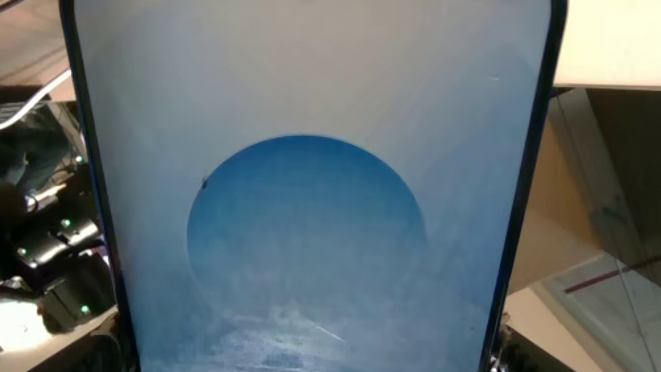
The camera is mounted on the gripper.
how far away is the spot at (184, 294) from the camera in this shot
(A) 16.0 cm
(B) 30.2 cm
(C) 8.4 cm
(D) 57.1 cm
(C) 8.4 cm
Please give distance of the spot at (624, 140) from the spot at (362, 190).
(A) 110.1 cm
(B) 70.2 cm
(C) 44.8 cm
(A) 110.1 cm
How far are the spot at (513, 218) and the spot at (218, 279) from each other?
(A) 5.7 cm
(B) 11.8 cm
(A) 5.7 cm
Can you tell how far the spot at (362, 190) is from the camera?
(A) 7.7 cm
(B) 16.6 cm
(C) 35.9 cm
(A) 7.7 cm
